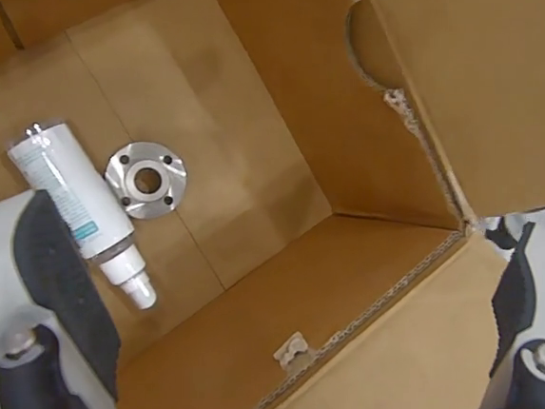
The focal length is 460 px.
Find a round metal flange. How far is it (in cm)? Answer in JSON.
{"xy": [145, 174], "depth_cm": 33.7}
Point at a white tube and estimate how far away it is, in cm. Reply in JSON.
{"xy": [48, 157], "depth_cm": 28.6}
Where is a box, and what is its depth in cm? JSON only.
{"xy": [407, 10], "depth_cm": 23.6}
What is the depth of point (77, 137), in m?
0.329
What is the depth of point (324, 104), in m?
0.329
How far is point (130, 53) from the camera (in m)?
0.344
